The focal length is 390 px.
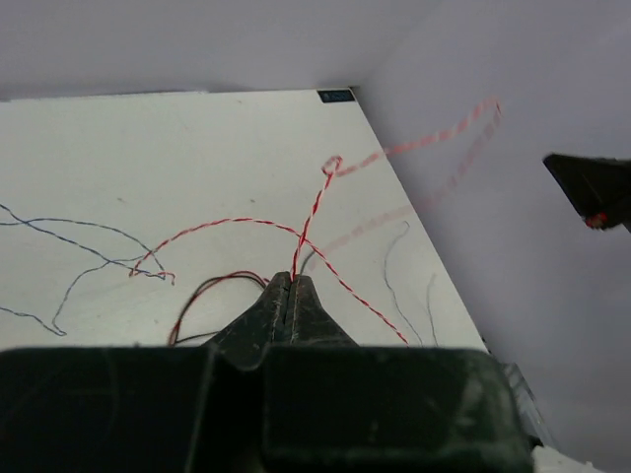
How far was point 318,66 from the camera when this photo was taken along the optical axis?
78.8 cm

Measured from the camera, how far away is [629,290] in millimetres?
662

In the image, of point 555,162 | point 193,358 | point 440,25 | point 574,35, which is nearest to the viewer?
point 193,358

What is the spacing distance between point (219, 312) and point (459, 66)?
0.66 m

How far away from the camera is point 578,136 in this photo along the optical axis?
0.65 m

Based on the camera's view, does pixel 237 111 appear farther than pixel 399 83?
No

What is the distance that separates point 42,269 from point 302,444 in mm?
542

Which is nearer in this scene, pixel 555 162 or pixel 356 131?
pixel 555 162

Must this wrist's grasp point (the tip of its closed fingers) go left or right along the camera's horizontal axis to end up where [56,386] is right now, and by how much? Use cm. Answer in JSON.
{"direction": "left", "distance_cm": 1.6}

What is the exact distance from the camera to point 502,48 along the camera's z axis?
0.70 m

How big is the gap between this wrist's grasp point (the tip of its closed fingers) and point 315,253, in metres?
0.54

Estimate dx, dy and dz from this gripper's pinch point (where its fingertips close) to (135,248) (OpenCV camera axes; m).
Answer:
(-0.233, -0.005, 0.383)

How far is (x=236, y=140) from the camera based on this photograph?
0.69 m

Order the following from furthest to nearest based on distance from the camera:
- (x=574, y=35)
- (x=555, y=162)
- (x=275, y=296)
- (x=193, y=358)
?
(x=574, y=35)
(x=555, y=162)
(x=275, y=296)
(x=193, y=358)

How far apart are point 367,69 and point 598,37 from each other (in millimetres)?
435

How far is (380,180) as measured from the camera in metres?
0.86

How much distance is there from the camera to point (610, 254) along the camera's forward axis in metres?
0.67

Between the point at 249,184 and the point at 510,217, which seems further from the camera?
the point at 510,217

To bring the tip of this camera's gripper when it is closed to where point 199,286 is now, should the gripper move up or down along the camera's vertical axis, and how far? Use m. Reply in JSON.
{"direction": "down", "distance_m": 0.050}

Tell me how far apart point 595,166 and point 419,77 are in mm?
502

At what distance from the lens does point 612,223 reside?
1.330 feet

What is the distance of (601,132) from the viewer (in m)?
0.63

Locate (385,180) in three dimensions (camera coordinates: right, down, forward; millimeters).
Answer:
(175, -133, 869)

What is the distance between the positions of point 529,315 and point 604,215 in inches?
18.02

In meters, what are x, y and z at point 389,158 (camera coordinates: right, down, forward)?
(0.200, -0.201, 0.947)

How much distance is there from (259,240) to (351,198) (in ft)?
0.79

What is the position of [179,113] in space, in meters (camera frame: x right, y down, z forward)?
(-0.216, -0.213, 0.649)
